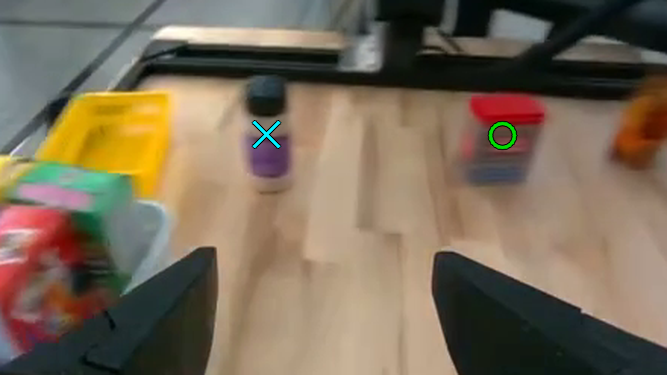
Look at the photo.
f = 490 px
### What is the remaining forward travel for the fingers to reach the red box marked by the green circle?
Around 36.2 cm to go.

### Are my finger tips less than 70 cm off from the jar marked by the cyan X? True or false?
true

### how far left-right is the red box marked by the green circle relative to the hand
20.1 cm right.

